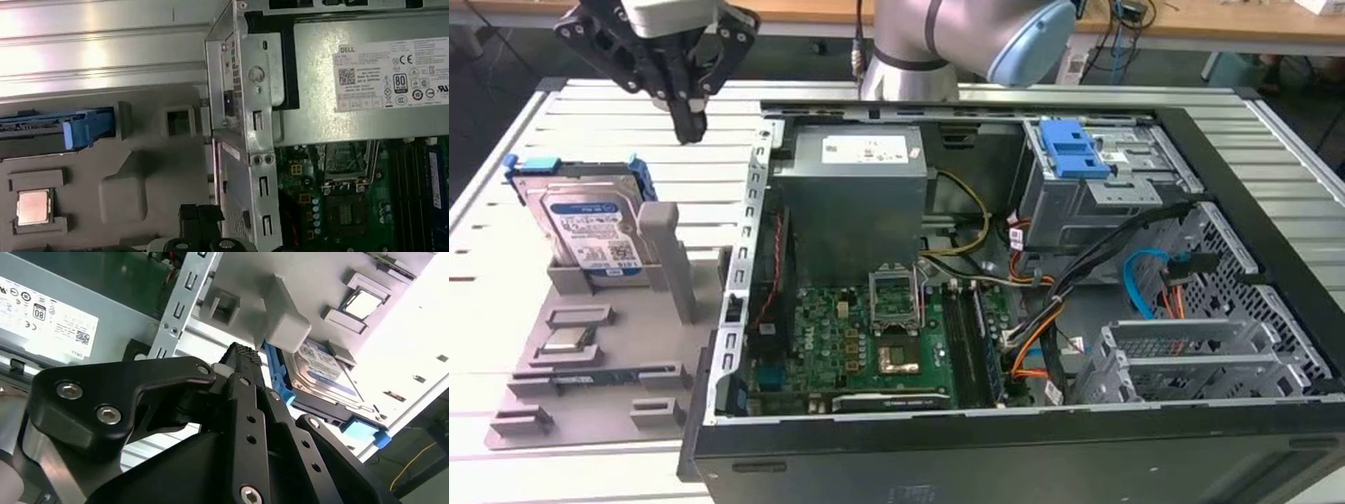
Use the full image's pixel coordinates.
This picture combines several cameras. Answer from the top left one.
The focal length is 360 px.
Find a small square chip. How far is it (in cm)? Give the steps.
Position in the image: (33, 206)
Edges: (16, 209), (52, 206)
Apparent size = √((52 - 16)² + (209 - 206)²) = 36 px
Actual size ≈ 3.5 cm
Depth = focal length · actual size / apparent size = 360 · 3.5 / 36 = 35.0 cm
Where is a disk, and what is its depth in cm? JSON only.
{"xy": [15, 135], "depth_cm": 22.1}
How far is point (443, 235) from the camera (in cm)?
33.9
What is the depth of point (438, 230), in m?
0.345
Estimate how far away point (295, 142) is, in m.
0.220
